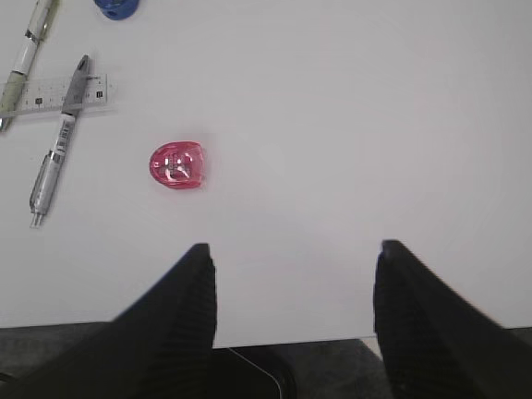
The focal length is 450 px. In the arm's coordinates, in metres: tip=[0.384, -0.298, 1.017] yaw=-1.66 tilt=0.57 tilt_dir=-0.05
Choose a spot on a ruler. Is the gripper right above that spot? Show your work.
Ruler: at (42, 94)
Going straight down, the gripper lands at: (294, 234)
Offset right in the image ~ -0.209 m
Offset up in the image ~ 0.116 m
Image right, in the arm's axes = (cos(yaw), sin(yaw)) = (cos(-1.66), sin(-1.66)) = (-0.089, -0.996)
Image up, in the arm's axes = (-sin(yaw), cos(yaw)) = (0.996, -0.089)
Move = offset right * image right + offset up * image up = -0.209 * (-0.089, -0.996) + 0.116 * (0.996, -0.089) = (0.134, 0.198) m
New position = tip + move = (0.384, -0.298) + (0.134, 0.198) = (0.518, -0.100) m
Distance to move = sqrt(0.134**2 + 0.198**2) = 0.239 m
Lined up (within 0.02 m)? 0.239 >= 0.02, so no
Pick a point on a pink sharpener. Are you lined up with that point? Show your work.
Pink sharpener: at (175, 166)
Going straight down, the gripper lands at: (294, 234)
Offset right in the image ~ -0.094 m
Offset up in the image ~ 0.053 m
Image right, in the arm's axes = (cos(yaw), sin(yaw)) = (cos(-1.66), sin(-1.66)) = (-0.089, -0.996)
Image up, in the arm's axes = (-sin(yaw), cos(yaw)) = (0.996, -0.089)
Move = offset right * image right + offset up * image up = -0.094 * (-0.089, -0.996) + 0.053 * (0.996, -0.089) = (0.061, 0.089) m
New position = tip + move = (0.384, -0.298) + (0.061, 0.089) = (0.445, -0.209) m
Distance to move = sqrt(0.061**2 + 0.089**2) = 0.108 m
Lined up (within 0.02 m)? 0.108 >= 0.02, so no
